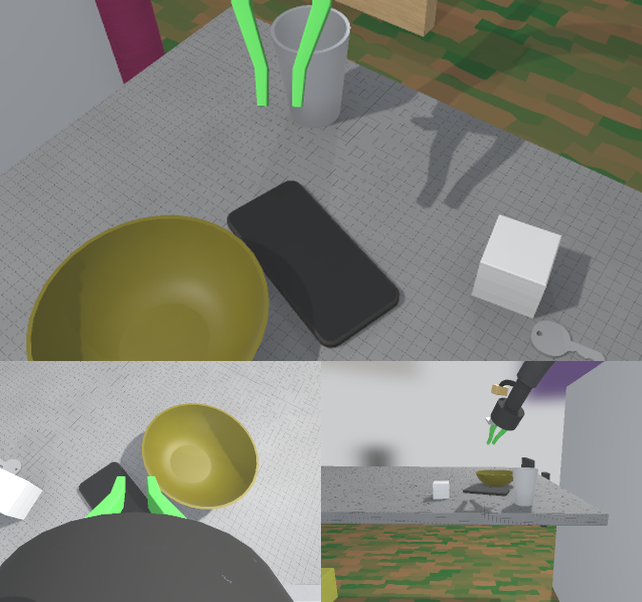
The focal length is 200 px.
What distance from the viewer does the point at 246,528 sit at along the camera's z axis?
1.024 ft

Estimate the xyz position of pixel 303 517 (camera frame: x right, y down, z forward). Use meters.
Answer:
(0.204, 0.050, 0.329)

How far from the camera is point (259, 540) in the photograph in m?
0.309

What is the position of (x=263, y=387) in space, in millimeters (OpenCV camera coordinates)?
(194, -182, 400)

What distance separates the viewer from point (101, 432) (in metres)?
0.324

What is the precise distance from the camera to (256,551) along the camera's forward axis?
304 mm

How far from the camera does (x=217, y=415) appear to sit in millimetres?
314

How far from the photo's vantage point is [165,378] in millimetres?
376

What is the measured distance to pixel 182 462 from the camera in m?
0.324

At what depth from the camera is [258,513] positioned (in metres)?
0.321

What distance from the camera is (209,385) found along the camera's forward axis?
38.5 cm
